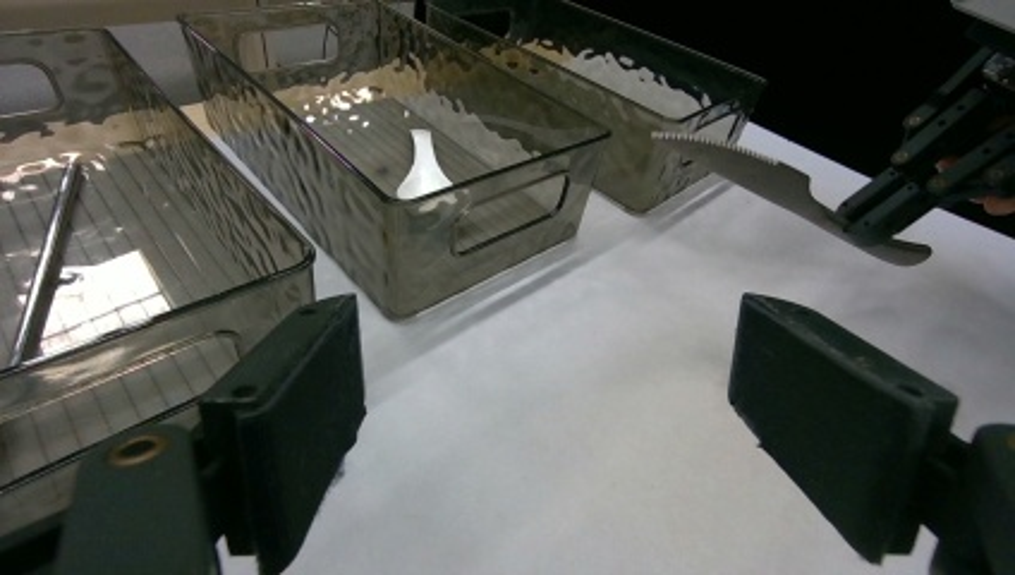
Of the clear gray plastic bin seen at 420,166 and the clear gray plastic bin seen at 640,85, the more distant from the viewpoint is the clear gray plastic bin seen at 640,85.
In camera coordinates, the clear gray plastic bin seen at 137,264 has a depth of 273 mm.
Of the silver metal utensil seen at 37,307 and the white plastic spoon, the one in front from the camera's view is the silver metal utensil.
